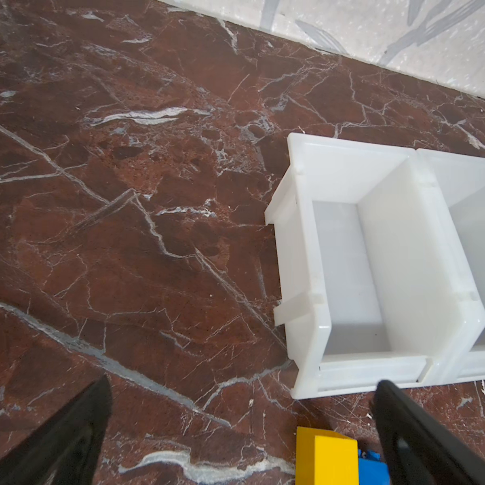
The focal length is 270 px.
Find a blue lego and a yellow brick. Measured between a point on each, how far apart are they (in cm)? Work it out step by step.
Blue lego: at (367, 462), depth: about 20.0 cm
Yellow brick: at (327, 452), depth: about 18.1 cm
Offset in the image plane: about 4.1 cm
Depth offset = 20.0 - 18.1 = 1.9 cm
Straight-line distance = sqrt(offset in the image plane^2 + depth offset^2) = sqrt(4.1^2 + 1.9^2) = 4.5 cm
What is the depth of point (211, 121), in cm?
30.4
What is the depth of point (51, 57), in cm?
28.8
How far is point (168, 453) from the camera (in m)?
0.187
